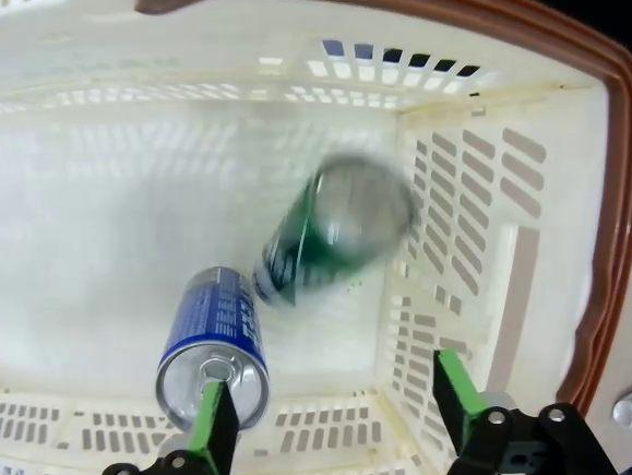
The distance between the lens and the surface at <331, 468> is 23.4 cm.
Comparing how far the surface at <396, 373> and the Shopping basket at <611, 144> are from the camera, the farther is the surface at <396, 373>.
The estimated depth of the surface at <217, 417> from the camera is 11.8 cm.
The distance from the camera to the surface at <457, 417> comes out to 11.3 cm.
